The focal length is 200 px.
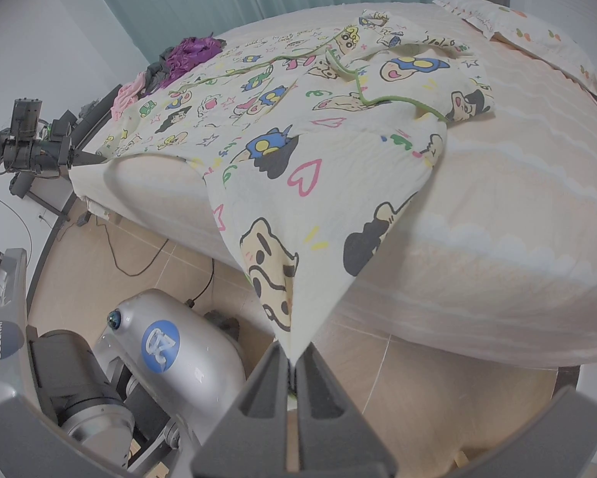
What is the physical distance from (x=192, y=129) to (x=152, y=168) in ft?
0.249

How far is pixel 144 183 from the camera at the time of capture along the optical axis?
22.9 centimetres

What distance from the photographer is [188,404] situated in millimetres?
233

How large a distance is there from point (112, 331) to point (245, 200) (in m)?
0.477

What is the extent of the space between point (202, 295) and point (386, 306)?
586 mm

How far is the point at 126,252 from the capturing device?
79.6 centimetres

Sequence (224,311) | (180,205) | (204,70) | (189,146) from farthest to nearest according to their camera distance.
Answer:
(224,311), (204,70), (180,205), (189,146)

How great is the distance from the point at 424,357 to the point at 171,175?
60.2 centimetres

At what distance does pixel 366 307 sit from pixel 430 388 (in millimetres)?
390

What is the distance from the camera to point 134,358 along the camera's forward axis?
273mm

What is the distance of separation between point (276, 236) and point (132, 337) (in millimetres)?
419

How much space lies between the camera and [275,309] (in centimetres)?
7.9

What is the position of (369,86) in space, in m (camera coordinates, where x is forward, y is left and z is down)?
(0.126, -0.056, -0.117)

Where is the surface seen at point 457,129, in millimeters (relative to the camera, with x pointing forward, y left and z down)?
(121, -127, -86)

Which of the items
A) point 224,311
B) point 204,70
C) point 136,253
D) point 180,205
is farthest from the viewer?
point 136,253

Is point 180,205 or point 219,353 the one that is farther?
point 219,353

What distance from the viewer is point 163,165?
0.684 feet

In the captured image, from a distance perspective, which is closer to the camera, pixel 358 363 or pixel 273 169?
pixel 273 169

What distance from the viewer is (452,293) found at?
0.407 feet

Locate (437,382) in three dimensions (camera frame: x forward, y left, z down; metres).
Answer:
(0.351, -0.332, 0.336)

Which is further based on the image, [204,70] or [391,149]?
[204,70]

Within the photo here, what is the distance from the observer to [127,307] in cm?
32.5

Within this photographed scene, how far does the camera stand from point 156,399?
242 mm
